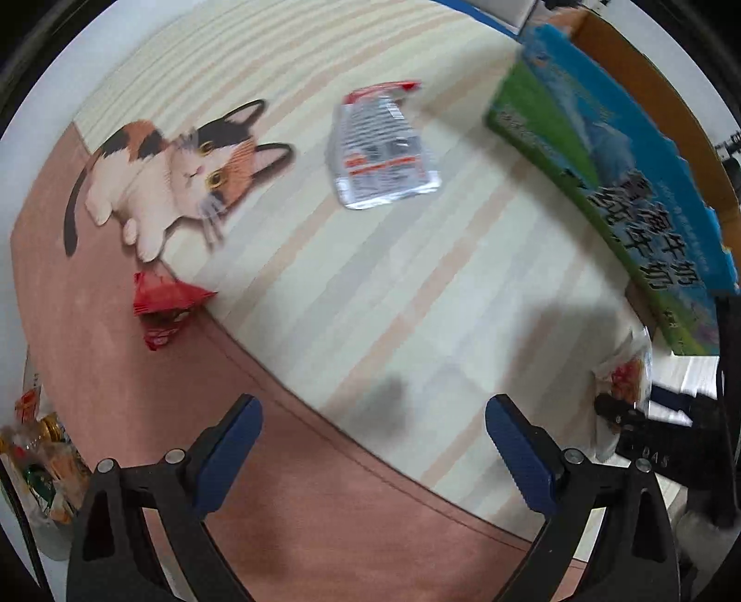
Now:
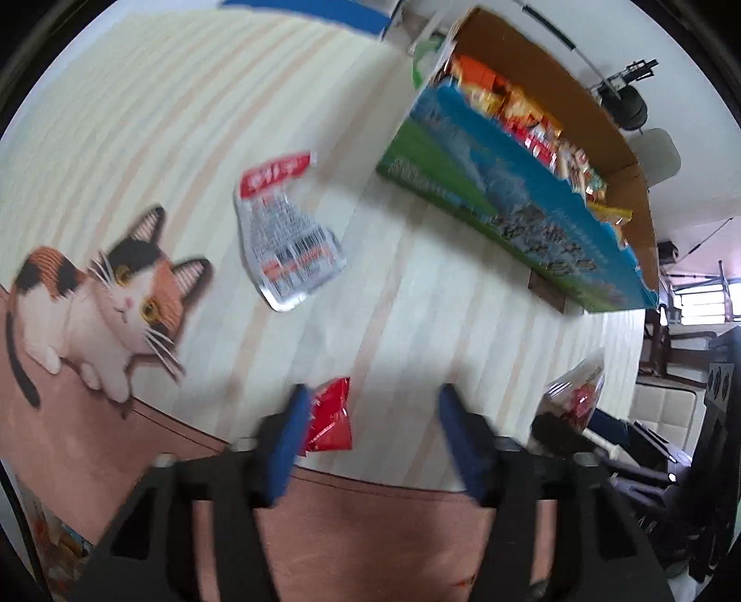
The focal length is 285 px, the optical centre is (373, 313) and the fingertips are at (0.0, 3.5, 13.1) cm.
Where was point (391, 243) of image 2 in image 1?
[488, 184]
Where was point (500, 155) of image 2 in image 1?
[606, 105]
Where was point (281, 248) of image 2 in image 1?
[371, 144]
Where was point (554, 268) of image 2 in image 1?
[653, 274]
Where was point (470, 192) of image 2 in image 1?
[575, 151]
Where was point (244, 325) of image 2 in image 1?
[305, 214]
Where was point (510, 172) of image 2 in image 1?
[616, 127]
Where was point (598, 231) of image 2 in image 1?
[702, 220]
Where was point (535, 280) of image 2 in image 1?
[632, 291]
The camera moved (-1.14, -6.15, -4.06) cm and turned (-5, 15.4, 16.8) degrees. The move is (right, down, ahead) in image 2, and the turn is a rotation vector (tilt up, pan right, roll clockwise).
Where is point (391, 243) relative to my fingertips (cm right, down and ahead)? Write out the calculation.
Match in image 1: (488, 184)
Lens distortion: too large to triangulate
Depth ≈ 21.2 cm
Right of the camera = (x − centre x) × depth / focal length = (391 − 373) × 21.2 / 285 = 1.3 cm
Down from the camera = (y − centre y) × depth / focal length = (243 − 313) × 21.2 / 285 = -5.2 cm
Offset = (right, down, depth) − fingertips = (1.3, -5.2, 21.2) − (0.0, 3.5, 13.1) = (1.3, -8.7, 8.1) cm
Between the fingers? no
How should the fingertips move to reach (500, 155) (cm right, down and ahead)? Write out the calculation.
Match in image 1: (606, 105)
Lens distortion: too large to triangulate
Depth ≈ 14.0 cm
Right of the camera ≈ 7.7 cm
Down from the camera ≈ -9.5 cm
Offset = (right, down, depth) − fingertips = (7.7, -9.5, 14.0) − (0.0, 3.5, 13.1) = (7.7, -13.0, 0.9) cm
Between the fingers? no
